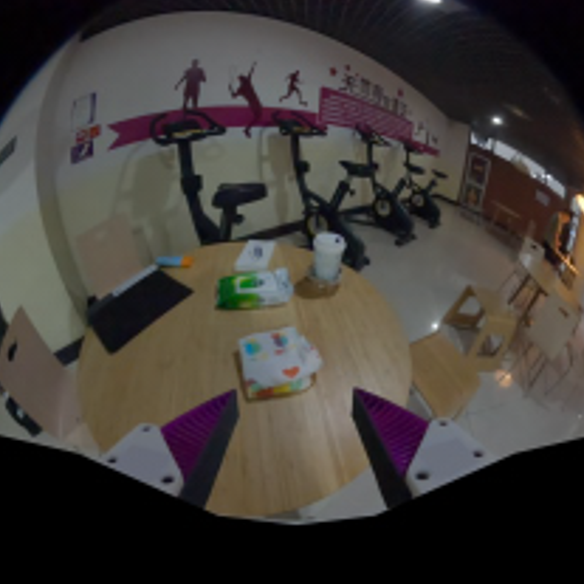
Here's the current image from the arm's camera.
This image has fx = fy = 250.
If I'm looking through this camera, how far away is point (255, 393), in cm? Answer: 44.5 cm
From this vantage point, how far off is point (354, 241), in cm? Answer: 209.3 cm
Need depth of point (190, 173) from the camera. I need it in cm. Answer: 151.1 cm
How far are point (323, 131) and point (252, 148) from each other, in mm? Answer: 729 mm
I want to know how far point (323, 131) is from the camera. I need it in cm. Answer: 210.2 cm
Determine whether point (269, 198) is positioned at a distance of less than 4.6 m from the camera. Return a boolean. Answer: true
